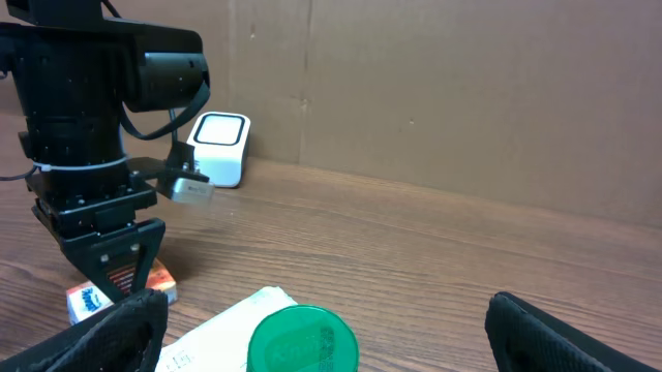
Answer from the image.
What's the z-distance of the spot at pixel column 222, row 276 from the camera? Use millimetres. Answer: 358
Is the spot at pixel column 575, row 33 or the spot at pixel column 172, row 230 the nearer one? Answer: spot at pixel column 172, row 230
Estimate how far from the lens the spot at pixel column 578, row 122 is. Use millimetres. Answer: 537
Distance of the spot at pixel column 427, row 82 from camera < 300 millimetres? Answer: no
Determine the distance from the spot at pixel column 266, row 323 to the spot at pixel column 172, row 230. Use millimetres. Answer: 265
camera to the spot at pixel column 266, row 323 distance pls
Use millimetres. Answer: 208
